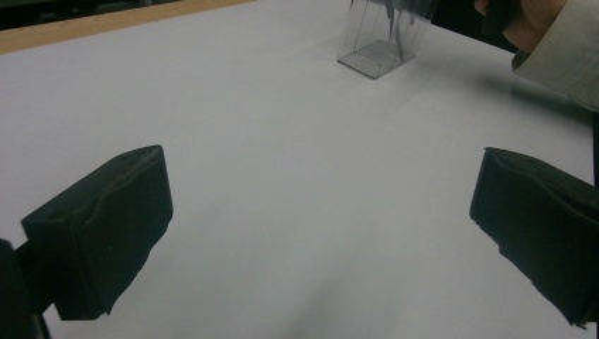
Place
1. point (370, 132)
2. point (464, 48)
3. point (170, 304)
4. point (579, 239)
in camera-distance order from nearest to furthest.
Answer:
1. point (579, 239)
2. point (170, 304)
3. point (370, 132)
4. point (464, 48)

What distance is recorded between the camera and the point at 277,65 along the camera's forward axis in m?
0.356

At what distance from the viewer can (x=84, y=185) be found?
6.3 cm

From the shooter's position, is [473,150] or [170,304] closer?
[170,304]

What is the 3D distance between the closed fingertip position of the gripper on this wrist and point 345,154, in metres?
0.150

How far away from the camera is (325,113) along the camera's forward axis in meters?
0.298

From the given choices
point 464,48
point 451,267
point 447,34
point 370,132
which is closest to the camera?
point 451,267

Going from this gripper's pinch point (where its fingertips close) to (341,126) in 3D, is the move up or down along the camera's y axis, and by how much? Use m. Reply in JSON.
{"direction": "up", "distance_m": 0.046}

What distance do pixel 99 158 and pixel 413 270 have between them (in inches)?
8.83

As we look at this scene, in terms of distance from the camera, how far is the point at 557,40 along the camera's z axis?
0.328 m

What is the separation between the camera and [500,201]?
0.248 feet

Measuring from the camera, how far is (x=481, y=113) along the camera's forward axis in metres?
0.348

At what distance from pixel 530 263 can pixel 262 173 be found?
17.9 centimetres

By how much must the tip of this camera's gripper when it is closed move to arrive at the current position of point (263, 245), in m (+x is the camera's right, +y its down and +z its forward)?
(-0.032, 0.040, 0.073)

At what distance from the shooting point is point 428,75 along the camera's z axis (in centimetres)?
40.2

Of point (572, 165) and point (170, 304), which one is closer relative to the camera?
point (170, 304)

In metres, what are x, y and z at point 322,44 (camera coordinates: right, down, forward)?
(0.034, -0.173, 0.425)

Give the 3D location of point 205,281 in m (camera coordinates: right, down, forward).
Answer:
(-0.050, 0.061, 0.164)

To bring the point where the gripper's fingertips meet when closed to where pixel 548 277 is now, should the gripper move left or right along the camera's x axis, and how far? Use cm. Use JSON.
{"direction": "right", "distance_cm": 4.4}

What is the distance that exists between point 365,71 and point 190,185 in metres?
0.257

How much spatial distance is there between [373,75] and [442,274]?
9.77 inches

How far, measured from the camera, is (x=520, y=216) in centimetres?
7.1

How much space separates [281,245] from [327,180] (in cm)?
6.8

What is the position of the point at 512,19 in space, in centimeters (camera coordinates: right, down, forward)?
(25.8, -18.1, 36.5)

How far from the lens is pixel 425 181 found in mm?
250

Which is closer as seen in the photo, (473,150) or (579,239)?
(579,239)

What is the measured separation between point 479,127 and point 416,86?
0.292ft
